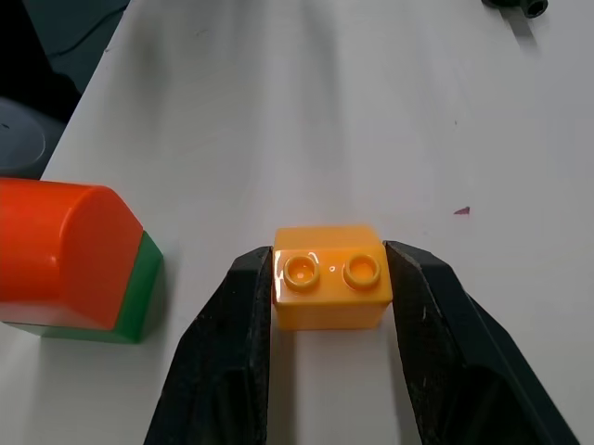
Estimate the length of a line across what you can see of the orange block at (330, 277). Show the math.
True size ≈ 2.9 cm
Endpoints: (273, 278), (388, 277)
Size in the image = √((388 − 273)² + (278 − 277)²) = 115 px
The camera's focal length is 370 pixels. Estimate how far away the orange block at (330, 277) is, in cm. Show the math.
Distance = focal length × true size / size in the image = 370 × 2.9 / 115 = 9.3 cm
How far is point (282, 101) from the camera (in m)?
0.166
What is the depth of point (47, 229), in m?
0.077
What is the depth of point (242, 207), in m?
0.138
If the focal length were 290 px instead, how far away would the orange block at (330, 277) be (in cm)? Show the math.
Distance = focal length × true size / size in the image = 290 × 2.9 / 115 = 7.3 cm
